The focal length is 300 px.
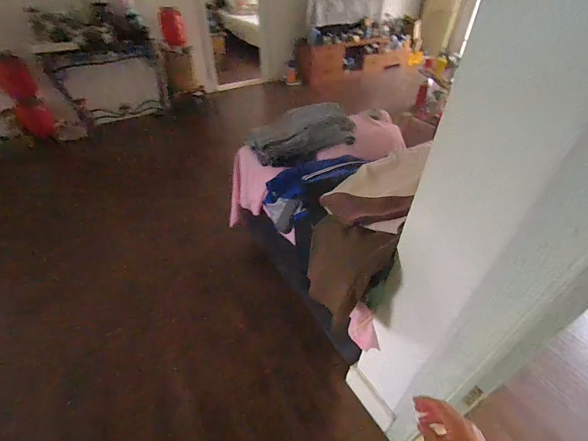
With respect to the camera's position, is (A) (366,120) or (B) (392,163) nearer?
(B) (392,163)

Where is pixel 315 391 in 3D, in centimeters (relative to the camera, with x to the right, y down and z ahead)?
(9.0, 73.2, 130.2)

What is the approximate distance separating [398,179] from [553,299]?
1.702 ft

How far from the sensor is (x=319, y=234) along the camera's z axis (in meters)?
0.969

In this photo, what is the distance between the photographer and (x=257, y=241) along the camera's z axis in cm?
158.1

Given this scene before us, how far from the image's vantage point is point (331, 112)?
1432 millimetres

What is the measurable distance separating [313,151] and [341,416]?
1170 mm

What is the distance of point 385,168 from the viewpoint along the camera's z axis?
1037 mm

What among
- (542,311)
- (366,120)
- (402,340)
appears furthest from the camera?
(366,120)

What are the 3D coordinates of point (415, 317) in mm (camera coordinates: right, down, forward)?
(320, 255, 802)

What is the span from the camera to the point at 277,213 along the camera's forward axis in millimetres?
1240

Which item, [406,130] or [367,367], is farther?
[406,130]

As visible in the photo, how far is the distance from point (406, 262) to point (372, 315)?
0.320m

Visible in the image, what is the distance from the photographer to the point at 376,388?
111.4cm

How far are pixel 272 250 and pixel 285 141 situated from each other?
1.799ft

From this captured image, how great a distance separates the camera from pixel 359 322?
1.035 m

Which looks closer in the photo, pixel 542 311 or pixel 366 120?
pixel 542 311

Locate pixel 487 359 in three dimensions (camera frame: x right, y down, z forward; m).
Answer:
(0.406, 0.290, 0.636)

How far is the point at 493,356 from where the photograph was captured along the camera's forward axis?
2.059 ft

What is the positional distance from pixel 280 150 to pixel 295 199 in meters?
0.354

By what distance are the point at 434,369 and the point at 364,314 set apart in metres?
0.266

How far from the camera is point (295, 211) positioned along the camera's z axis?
1.220 meters

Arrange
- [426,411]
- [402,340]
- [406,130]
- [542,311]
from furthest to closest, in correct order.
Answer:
[406,130] > [402,340] > [542,311] > [426,411]
